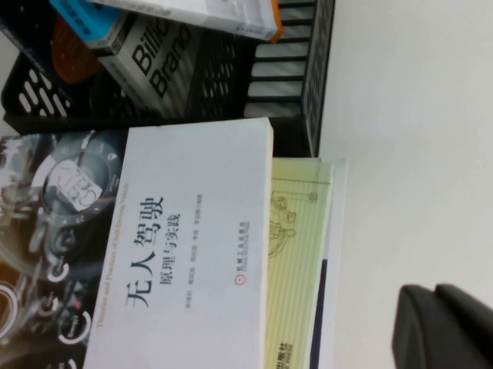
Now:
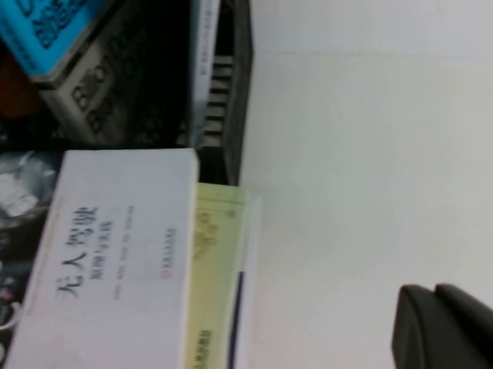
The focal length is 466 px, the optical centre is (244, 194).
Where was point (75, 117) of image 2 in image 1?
[138, 81]
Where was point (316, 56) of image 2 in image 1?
out of view
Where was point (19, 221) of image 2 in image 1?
[85, 215]
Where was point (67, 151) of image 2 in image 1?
[130, 129]
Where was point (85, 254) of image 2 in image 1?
[154, 254]
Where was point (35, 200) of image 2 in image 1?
[100, 190]
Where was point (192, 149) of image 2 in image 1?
[266, 118]
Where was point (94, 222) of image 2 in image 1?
[161, 216]
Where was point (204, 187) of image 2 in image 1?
[280, 162]
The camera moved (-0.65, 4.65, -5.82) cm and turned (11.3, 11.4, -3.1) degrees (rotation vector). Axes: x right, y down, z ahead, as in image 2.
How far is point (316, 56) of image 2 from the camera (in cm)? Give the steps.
Match in image 1: out of view, so can't triangulate
Depth by eye ≈ 58.1 cm
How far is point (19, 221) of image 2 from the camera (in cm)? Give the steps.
Match in image 1: (85, 215)
Lens distortion: small
With the camera's turn undone = (85, 215) rotated by (-11.3, -11.4, 3.1) degrees = (-38, 304)
Parallax in y = 304 − 221 = 83 px
Pixels from centre = 304 − 194 = 110 px
Depth = (focal length × move down − pixels from centre × move ahead) ÷ parallax = (466 × 4.65 − 110 × (-5.82)) ÷ 83 = (2166.9 − (-640.2)) ÷ 83 = 2807.1 ÷ 83 = 33.8 cm
